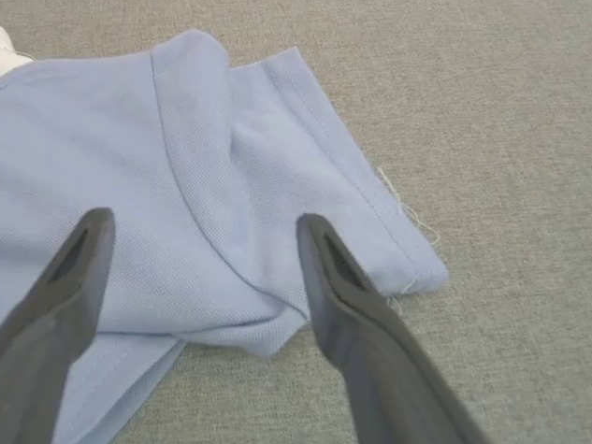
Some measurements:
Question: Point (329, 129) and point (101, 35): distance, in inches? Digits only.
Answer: 6.0

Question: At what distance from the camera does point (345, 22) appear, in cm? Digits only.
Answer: 27.9

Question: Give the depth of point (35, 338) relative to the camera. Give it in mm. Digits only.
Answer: 66

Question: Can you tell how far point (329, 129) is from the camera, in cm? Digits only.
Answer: 22.2

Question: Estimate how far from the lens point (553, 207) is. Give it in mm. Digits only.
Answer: 227

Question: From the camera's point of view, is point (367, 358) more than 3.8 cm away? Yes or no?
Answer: Yes

